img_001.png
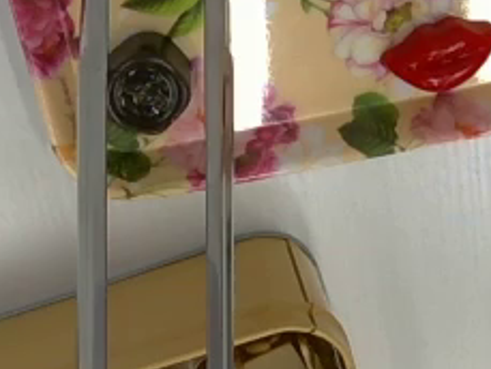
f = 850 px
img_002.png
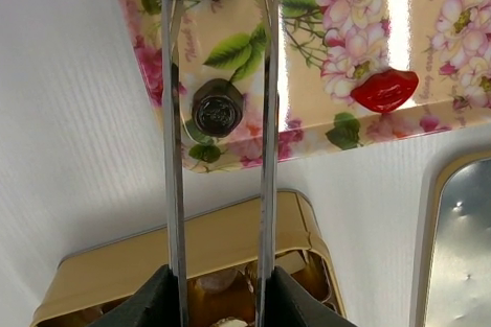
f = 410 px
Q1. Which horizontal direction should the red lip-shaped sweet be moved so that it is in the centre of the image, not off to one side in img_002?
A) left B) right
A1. A)

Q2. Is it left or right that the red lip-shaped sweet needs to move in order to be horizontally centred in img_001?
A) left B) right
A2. A)

